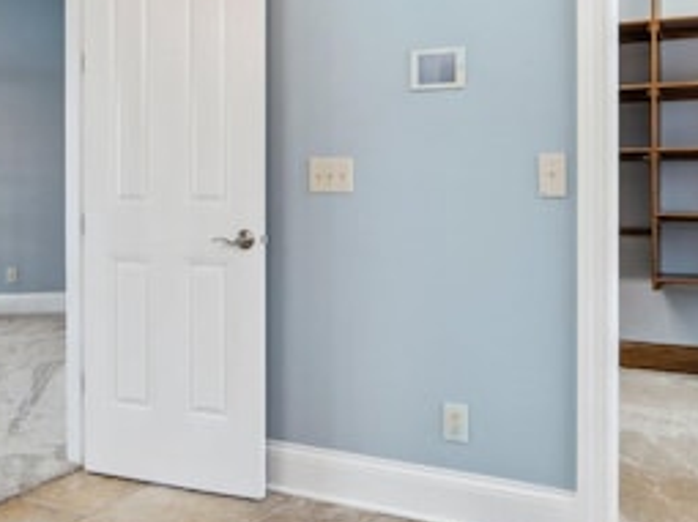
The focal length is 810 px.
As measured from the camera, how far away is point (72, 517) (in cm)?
266

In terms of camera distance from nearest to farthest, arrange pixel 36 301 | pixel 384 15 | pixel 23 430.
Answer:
pixel 384 15
pixel 23 430
pixel 36 301

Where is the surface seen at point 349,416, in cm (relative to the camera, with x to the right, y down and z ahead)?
(-1, 52, 280)

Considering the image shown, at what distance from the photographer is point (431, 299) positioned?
8.67 feet

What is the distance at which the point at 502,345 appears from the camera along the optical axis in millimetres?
2562

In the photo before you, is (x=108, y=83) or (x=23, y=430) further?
(x=23, y=430)

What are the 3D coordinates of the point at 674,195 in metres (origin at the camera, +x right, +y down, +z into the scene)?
(1.82, -0.39, 4.62)

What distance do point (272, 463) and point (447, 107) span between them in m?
1.38

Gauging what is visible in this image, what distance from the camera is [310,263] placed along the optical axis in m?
2.82

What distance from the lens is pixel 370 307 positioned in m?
2.74

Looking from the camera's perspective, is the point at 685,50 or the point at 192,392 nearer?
the point at 192,392

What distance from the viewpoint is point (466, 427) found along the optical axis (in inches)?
104

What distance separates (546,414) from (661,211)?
2.45 m

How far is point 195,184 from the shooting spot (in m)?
2.77

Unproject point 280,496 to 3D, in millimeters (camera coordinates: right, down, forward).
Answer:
(-242, 799, 2875)

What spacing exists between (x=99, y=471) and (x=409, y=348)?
1.26 meters

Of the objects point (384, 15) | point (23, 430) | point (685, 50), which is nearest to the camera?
point (384, 15)

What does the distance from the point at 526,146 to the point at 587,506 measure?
1074 millimetres

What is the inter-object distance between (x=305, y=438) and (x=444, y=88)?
129cm

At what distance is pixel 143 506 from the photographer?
2.76 metres

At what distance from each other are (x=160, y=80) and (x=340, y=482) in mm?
1518

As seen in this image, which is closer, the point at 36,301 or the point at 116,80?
the point at 116,80

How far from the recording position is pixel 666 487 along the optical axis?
3000 millimetres
